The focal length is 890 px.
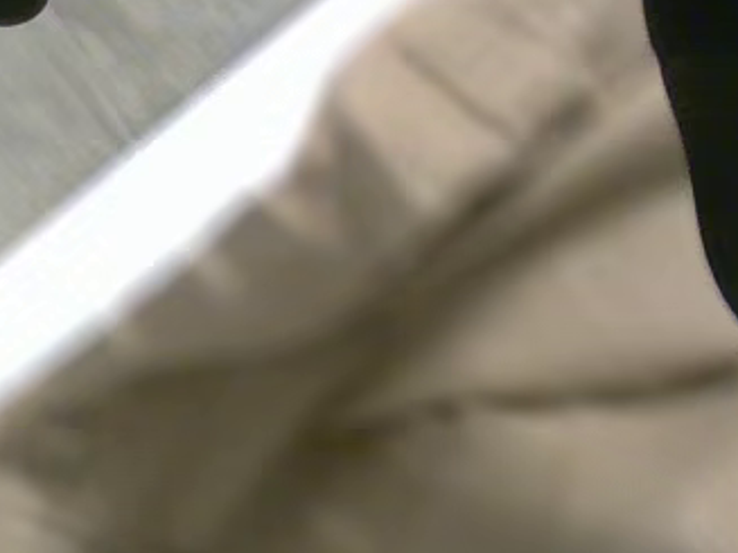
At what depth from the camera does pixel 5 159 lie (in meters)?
0.587

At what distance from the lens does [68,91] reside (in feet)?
1.989

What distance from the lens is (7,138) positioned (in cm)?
58.6

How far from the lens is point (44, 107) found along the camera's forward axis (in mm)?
597
